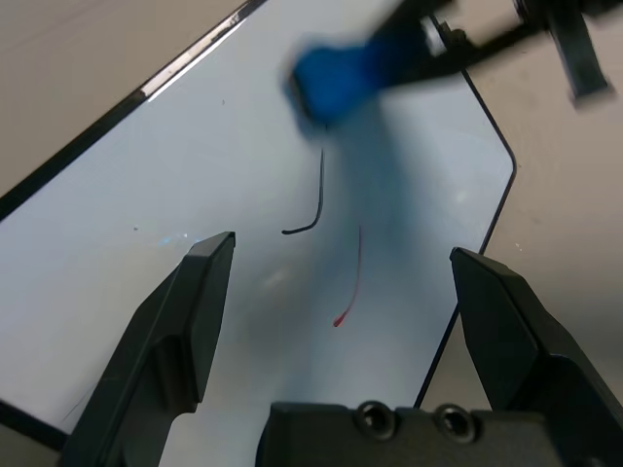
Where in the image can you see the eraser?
[336, 79]

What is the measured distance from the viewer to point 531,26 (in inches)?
6.21

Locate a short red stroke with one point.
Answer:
(339, 319)

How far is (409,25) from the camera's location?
0.19 meters
